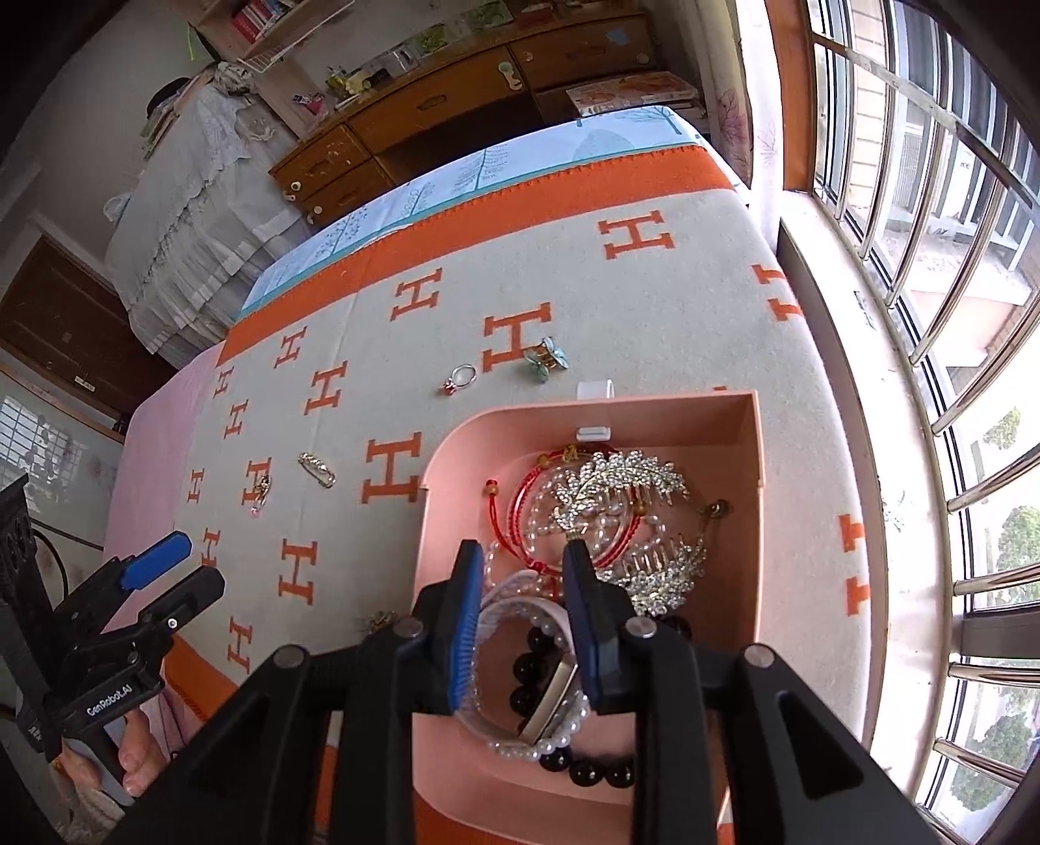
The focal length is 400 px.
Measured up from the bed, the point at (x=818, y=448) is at 0 mm.
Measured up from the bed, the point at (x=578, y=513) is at 20 mm.
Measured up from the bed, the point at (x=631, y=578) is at 19 mm.
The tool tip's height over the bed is 53 mm.
